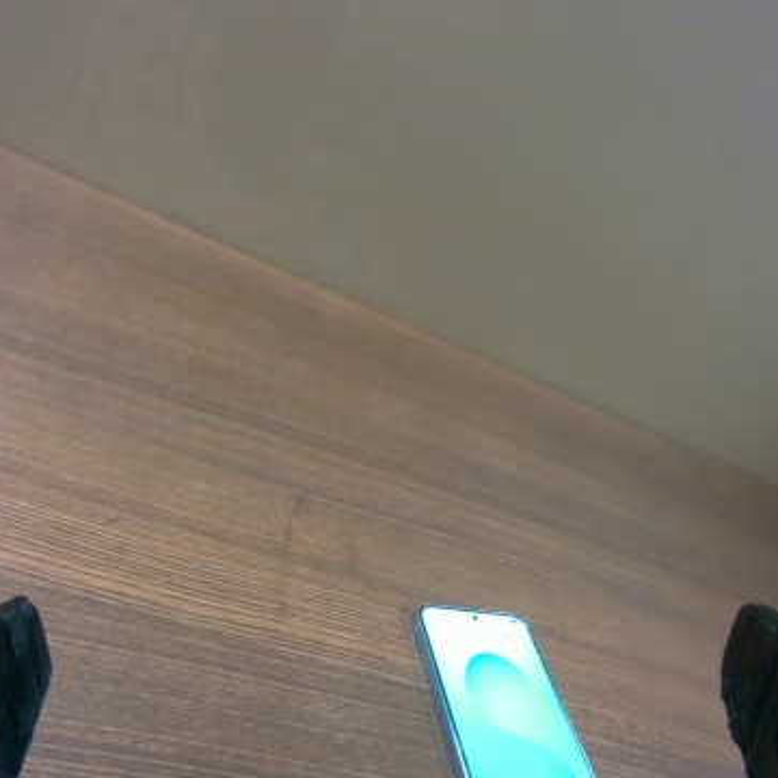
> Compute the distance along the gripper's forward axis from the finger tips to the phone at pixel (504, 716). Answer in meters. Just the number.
0.151
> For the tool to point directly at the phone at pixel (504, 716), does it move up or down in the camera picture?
down
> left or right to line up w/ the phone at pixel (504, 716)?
right
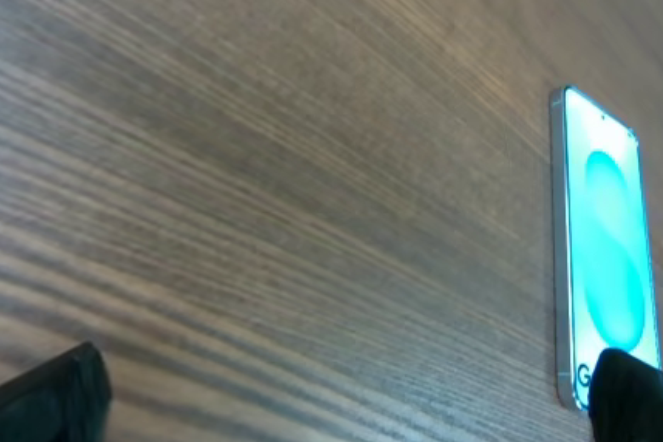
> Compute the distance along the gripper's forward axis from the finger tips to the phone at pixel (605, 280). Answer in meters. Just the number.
0.111
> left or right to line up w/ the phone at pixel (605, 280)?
right
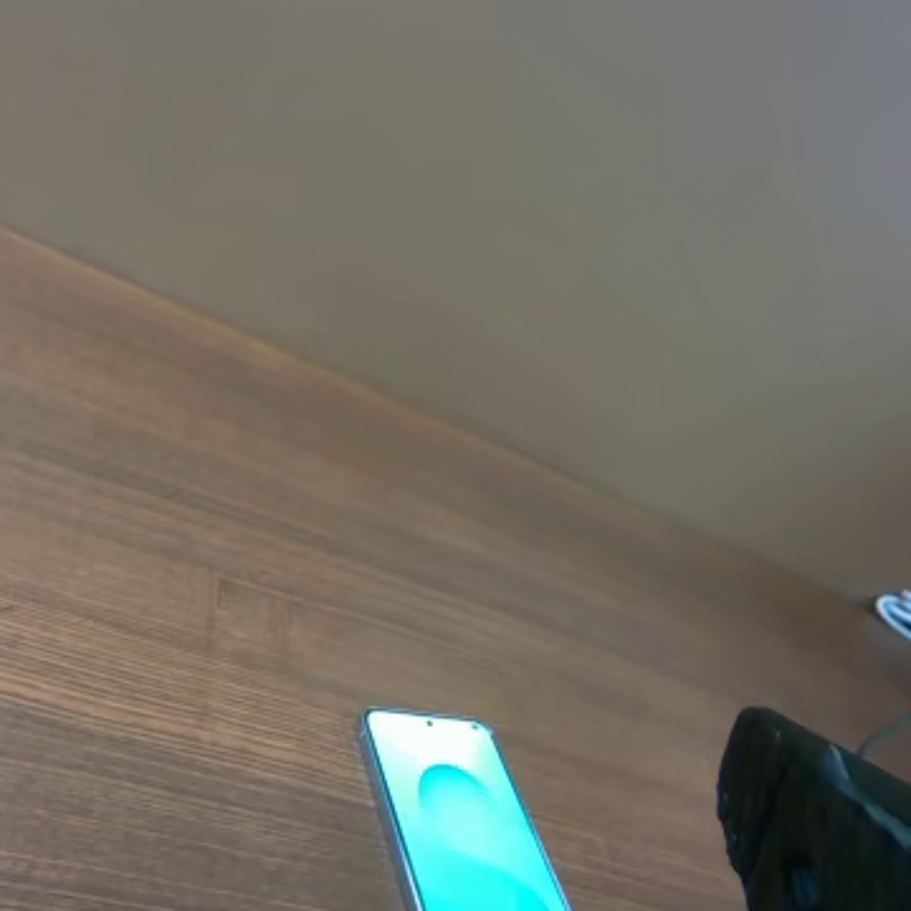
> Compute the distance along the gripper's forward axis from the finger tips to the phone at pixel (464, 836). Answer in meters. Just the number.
0.152
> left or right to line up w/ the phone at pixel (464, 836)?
right
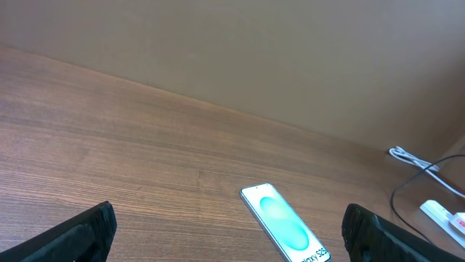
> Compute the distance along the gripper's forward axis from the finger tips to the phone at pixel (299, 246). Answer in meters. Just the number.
0.148
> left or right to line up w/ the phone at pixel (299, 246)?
right
